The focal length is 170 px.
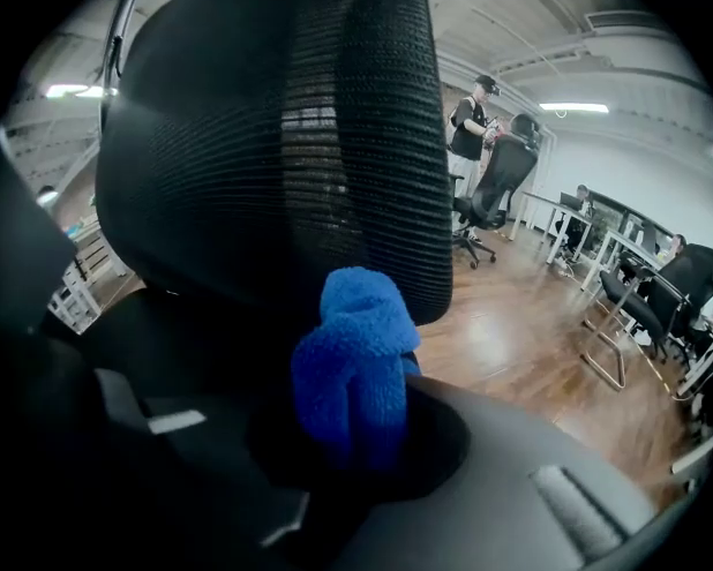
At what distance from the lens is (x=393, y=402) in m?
0.064

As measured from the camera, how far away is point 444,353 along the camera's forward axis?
77.9 cm

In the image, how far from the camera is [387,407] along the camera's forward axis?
0.063 metres

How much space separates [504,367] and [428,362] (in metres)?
0.445

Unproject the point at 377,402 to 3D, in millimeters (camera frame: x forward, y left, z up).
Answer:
(63, -8, -48)

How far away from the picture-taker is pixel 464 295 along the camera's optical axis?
1.119 meters

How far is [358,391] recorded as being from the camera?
0.065 metres

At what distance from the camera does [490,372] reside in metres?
0.685

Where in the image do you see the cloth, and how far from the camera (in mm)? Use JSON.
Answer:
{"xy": [354, 370], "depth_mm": 65}

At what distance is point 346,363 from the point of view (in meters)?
0.065

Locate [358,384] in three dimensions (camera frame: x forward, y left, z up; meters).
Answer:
(0.065, -0.001, -0.040)

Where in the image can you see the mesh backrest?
(280, 139)

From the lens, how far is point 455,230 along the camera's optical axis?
5.532 feet

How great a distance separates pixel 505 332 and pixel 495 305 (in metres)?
0.253
